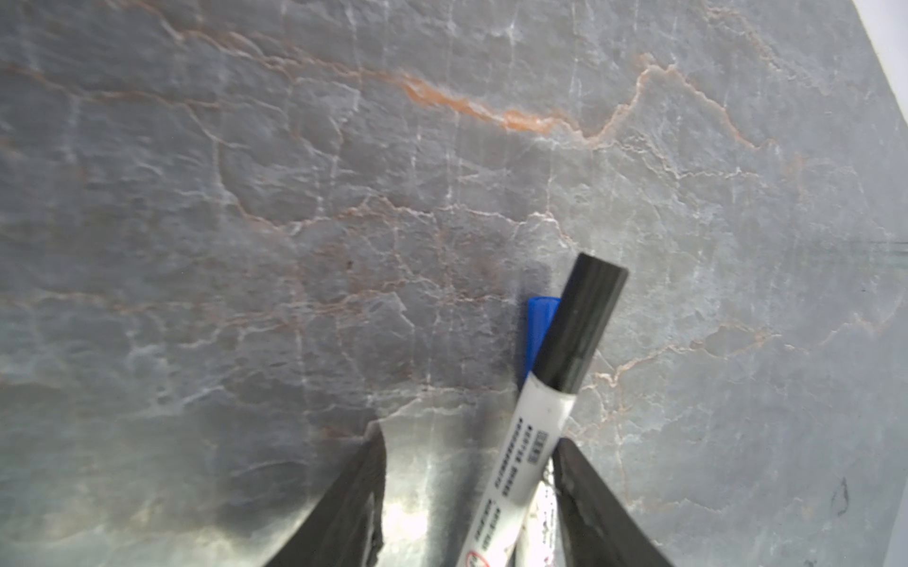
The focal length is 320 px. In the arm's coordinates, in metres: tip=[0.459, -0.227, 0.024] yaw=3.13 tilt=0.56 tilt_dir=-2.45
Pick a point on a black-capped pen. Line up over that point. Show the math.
Black-capped pen: at (528, 442)
Going straight down, the gripper lands at: (438, 436)
Error right in the picture ~ 0.015 m
Error up in the picture ~ 0.010 m
Picture right, in the arm's axes = (cos(yaw), sin(yaw)) = (cos(3.13), sin(3.13)) = (-1.000, 0.012)
Picture up, in the arm's axes = (-sin(yaw), cos(yaw)) = (-0.012, -1.000)
Move = error right * picture right + error up * picture up = 0.015 * (-1.000, 0.012) + 0.010 * (-0.012, -1.000) = (-0.015, -0.010) m
New position = tip + move = (0.459, -0.227) + (-0.015, -0.010) = (0.444, -0.237) m
Length of the move = sqrt((-0.015)**2 + (-0.010)**2) = 0.018 m
Lined up already (within 0.02 m)? 0.018 < 0.02, so yes
